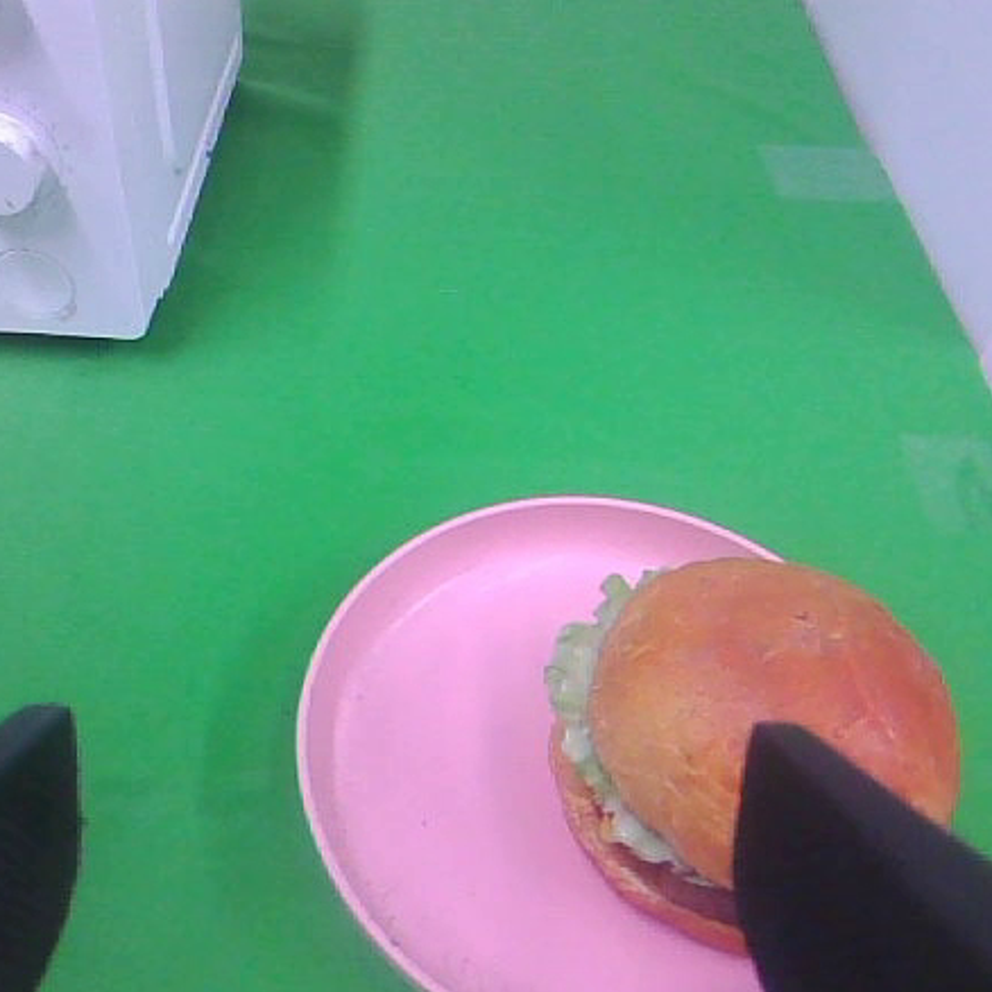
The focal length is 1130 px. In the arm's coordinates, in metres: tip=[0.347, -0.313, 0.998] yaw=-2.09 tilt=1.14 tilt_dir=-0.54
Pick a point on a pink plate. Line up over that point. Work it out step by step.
Pink plate: at (422, 789)
Spot straight below the gripper: below the image
Offset right in the image ≈ 0.017 m
Offset up in the image ≈ 0.135 m
Image right, in the arm's axes = (cos(yaw), sin(yaw)) = (cos(-2.09), sin(-2.09)) = (-0.496, -0.868)
Image up, in the arm's axes = (-sin(yaw), cos(yaw)) = (0.868, -0.496)
Move = offset right × image right + offset up × image up = 0.017 × (-0.496, -0.868) + 0.135 × (0.868, -0.496) = (0.109, -0.082) m
Target = tip + move = (0.347, -0.313) + (0.109, -0.082) = (0.456, -0.395) m
Length of the move = √(0.109² + (-0.082)²) = 0.136 m
Already lined up (within 0.02 m)? 0.136 ≥ 0.02, so no
